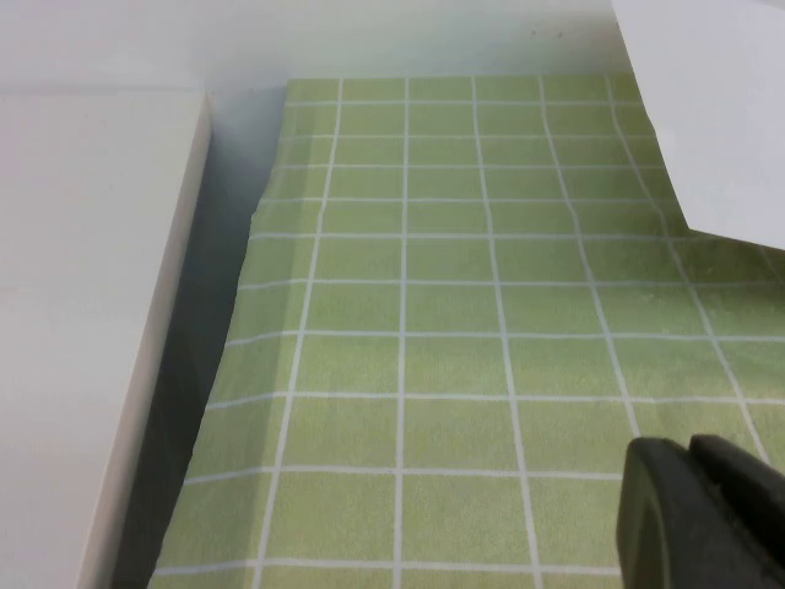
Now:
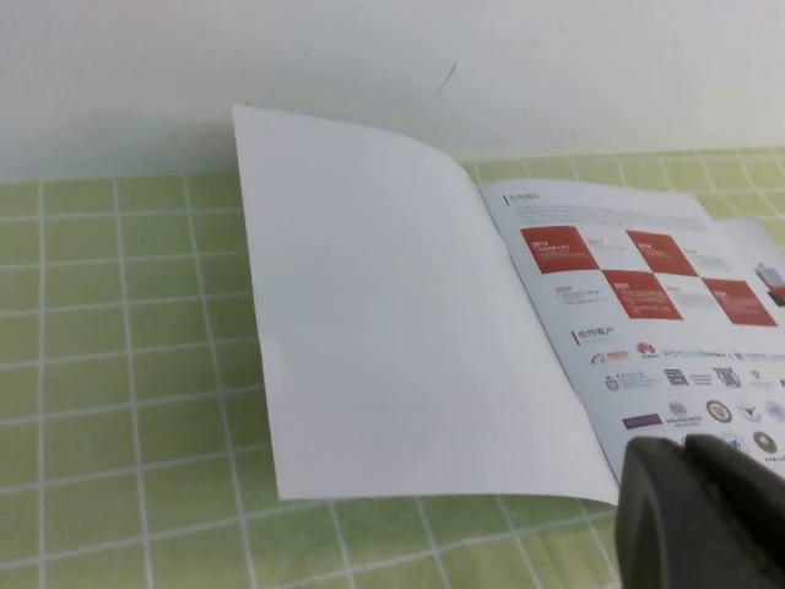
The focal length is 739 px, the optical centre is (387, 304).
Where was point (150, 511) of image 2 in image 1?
[508, 316]
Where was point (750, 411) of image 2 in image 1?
out of view
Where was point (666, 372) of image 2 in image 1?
out of view
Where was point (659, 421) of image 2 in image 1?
out of view
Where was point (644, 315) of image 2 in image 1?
out of view
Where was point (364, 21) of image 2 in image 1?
out of view
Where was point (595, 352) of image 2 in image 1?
out of view
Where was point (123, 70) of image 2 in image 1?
out of view
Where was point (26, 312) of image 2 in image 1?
[392, 165]
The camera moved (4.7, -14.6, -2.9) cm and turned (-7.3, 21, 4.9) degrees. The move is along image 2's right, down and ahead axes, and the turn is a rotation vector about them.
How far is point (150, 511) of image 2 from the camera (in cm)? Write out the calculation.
Match in image 1: (508, 316)
Lens distortion: small
With the camera's turn undone = (508, 316) rotated by (7.3, -21, -4.9) degrees = (230, 222)
Disparity in y = 222 - 511 = -289 px
Pixels from centre = 222 - 304 = -82 px
Depth = (focal length × move down - pixels from centre × move ahead) / disparity = (739 × (-14.6) - (-82) × (-2.9)) / (-289) = (-10789.4 - 237.8) / (-289) = -11027.2 / (-289) = 38.2 cm
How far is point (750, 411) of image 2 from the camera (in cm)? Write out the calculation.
Match in image 1: out of view, so can't triangulate
Depth by eye ≈ 47.6 cm
